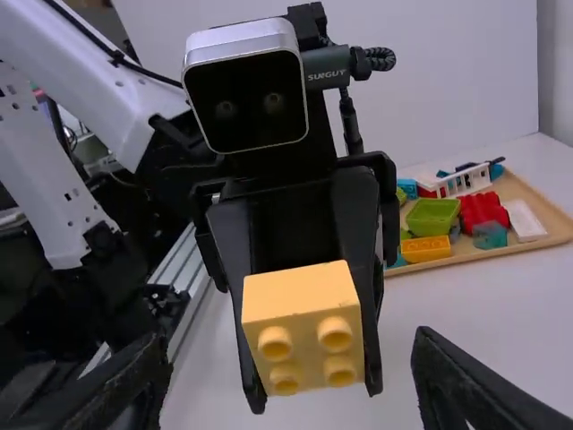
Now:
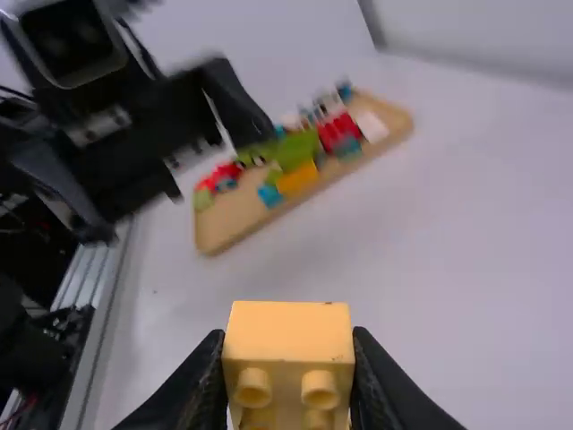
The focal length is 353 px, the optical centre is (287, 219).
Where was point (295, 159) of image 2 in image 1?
[428, 225]
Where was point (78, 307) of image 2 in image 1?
[176, 290]
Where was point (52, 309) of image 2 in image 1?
[150, 281]
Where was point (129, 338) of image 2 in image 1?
[212, 338]
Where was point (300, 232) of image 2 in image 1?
[415, 304]
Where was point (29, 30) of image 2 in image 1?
moved
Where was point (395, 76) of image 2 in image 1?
[559, 169]
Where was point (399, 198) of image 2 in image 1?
[546, 314]
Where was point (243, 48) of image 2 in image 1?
[399, 95]
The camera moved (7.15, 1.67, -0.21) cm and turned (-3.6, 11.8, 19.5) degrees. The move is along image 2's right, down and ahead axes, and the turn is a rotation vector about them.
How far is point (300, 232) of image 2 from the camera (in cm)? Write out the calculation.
In image 1: (415, 304)
Lens distortion: small
Without the rotation = (415, 304) rotated by (3.6, -11.8, -19.5) degrees = (354, 245)
Shift in x = 354 - 300 = 54 px
Pixels from centre = 354 - 287 = 67 px
Depth = (focal length × move right - pixels from centre × move ahead) / shift = (353 × 7.15 - 67 × (-0.21)) / 54 = (2523.95 - (-14.07)) / 54 = 2538.02 / 54 = 47.0 cm
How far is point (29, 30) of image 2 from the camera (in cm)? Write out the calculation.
In image 1: it moved, so can't triangulate
Depth ≈ 16.7 cm
